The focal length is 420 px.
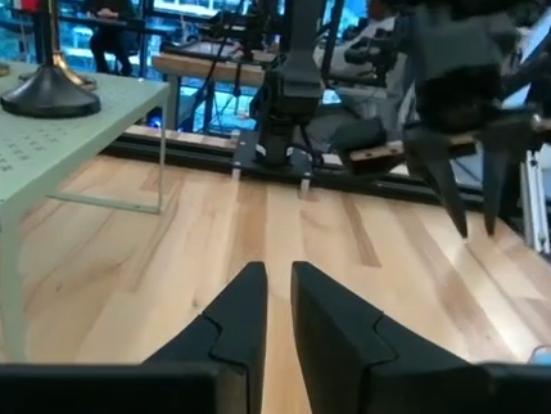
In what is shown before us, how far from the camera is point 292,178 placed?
648mm

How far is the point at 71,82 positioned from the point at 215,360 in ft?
0.971

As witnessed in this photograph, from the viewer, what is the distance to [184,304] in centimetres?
36.1

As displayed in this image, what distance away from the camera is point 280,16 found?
580 mm

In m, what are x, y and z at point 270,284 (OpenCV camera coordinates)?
(-0.006, 0.077, 0.410)

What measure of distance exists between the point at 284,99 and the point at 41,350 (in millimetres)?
440

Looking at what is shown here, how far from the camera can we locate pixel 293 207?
58.4cm

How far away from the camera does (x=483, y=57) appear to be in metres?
0.271

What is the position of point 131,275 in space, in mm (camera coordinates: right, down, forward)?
(-136, 65, 382)

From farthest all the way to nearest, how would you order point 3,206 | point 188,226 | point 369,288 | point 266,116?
1. point 266,116
2. point 188,226
3. point 369,288
4. point 3,206

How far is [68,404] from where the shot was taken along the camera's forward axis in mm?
34

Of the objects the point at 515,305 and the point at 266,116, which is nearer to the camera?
the point at 515,305

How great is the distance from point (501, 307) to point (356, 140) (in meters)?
0.253

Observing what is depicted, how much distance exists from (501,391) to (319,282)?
5.6 cm

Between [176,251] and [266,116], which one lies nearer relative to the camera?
[176,251]

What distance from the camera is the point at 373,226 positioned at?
0.570 meters

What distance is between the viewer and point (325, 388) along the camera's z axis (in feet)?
0.258

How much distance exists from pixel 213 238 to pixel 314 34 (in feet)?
1.056

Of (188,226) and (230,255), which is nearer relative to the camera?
(230,255)

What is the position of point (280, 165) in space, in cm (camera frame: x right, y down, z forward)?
(0.6, -6.5, 65.5)

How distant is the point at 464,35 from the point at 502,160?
0.096 m

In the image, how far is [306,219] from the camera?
556 mm

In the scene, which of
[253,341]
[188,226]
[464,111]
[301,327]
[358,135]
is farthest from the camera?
[188,226]
